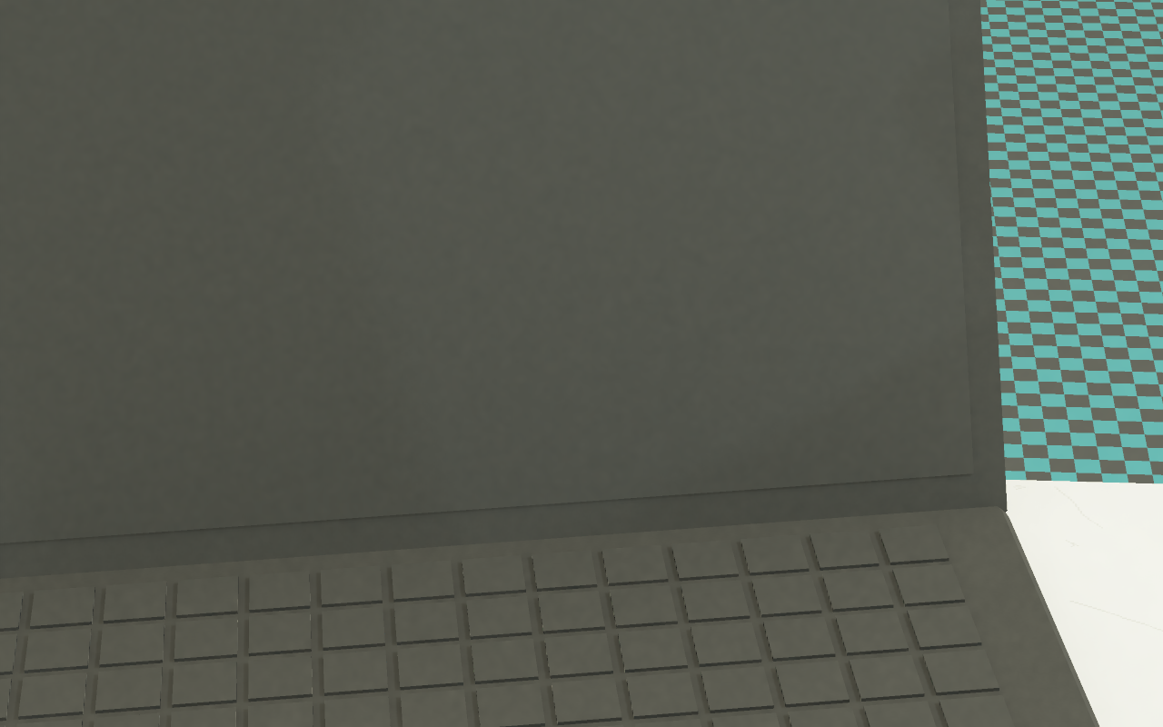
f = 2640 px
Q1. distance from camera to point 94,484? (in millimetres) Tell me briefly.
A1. Looks like 711 millimeters.

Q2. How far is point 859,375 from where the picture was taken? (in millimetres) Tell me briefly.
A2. The depth is 727 millimeters.

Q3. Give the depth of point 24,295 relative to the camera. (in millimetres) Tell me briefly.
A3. Roughly 707 millimeters.

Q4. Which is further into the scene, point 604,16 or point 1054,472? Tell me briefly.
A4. Looks like point 1054,472.

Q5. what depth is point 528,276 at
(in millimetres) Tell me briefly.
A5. Its depth is about 718 millimeters.

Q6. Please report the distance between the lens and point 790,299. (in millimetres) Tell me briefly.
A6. 724 millimeters from the camera.

